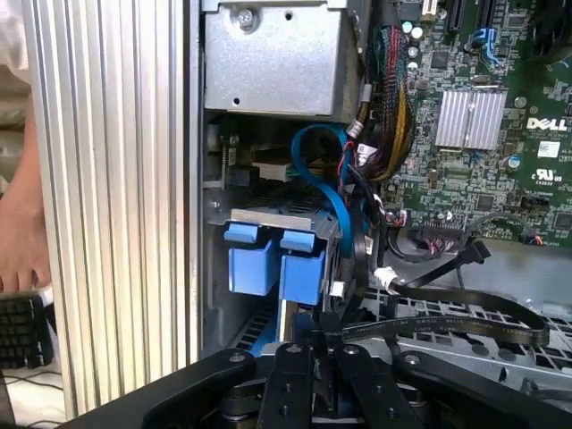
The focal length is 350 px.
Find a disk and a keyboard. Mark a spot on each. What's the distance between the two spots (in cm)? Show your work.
Disk: pixel (255, 259), depth ≈ 19.2 cm
Keyboard: pixel (22, 332), depth ≈ 58.6 cm
Offset in the image plane ≈ 45.8 cm
Depth offset = 58.6 − 19.2 = 39.4 cm
Distance = √(offset in the image plane² + depth offset²) = √(45.8² + 39.4²) = 60.4 cm
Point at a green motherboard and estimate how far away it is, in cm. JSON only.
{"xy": [483, 117], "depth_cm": 26.0}
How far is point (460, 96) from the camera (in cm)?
26.2
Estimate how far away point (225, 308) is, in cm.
24.3
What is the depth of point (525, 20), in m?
0.25
